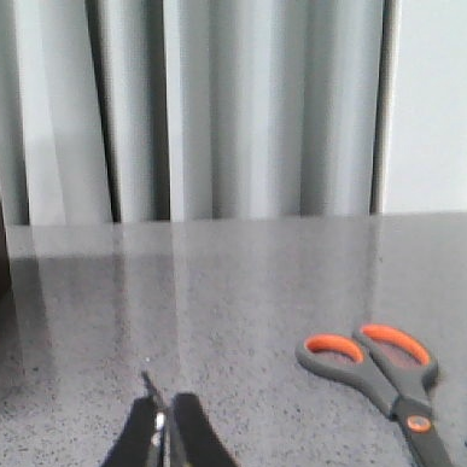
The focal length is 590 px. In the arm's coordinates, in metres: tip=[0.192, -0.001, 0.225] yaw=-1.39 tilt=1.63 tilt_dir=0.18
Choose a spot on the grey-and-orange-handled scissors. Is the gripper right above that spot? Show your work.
Grey-and-orange-handled scissors: at (395, 386)
Going straight down, the gripper lands: below the picture
Gap right in the picture ≈ 0.122 m
Gap up in the picture ≈ 0.193 m
Picture right, in the arm's axes = (cos(yaw), sin(yaw)) = (cos(-1.39), sin(-1.39)) = (0.180, -0.984)
Picture up, in the arm's axes = (-sin(yaw), cos(yaw)) = (0.984, 0.180)
Move = gap right · picture right + gap up · picture up = 0.122 · (0.180, -0.984) + 0.193 · (0.984, 0.180) = (0.212, -0.085) m
Target = tip + move = (0.192, -0.001) + (0.212, -0.085) = (0.404, -0.086) m
Distance to move = √(0.212² + (-0.085)²) = 0.228 m
Lined up (within 0.02 m)? 0.228 ≥ 0.02, so no
